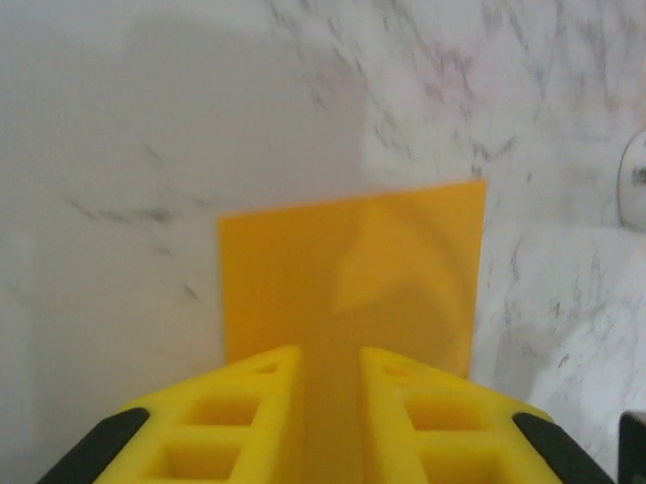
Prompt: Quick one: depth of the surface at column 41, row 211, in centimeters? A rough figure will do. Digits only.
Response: 6

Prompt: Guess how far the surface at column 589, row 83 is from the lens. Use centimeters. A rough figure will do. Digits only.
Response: 18

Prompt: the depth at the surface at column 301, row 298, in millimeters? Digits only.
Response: 98

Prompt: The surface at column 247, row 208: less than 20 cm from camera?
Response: yes

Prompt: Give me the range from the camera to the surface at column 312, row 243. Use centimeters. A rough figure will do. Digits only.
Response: 10

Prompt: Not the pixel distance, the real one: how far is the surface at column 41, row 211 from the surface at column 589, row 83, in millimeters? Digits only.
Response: 212

